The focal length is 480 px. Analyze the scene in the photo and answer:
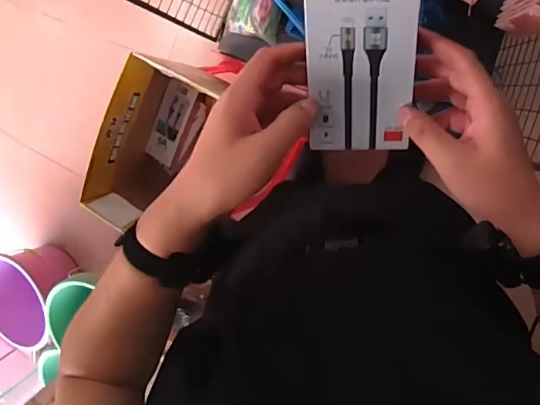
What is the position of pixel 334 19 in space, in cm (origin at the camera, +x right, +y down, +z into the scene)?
(4.4, -12.6, 31.0)

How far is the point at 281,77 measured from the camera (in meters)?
0.38

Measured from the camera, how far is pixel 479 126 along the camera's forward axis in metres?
0.31

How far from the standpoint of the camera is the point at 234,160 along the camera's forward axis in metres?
0.33

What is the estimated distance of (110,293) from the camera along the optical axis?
377 millimetres

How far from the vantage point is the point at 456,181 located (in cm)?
31.9

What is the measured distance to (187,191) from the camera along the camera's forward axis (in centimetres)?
34.0

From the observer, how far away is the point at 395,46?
31.6cm

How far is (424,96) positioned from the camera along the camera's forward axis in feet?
1.18

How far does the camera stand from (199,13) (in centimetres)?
112.6
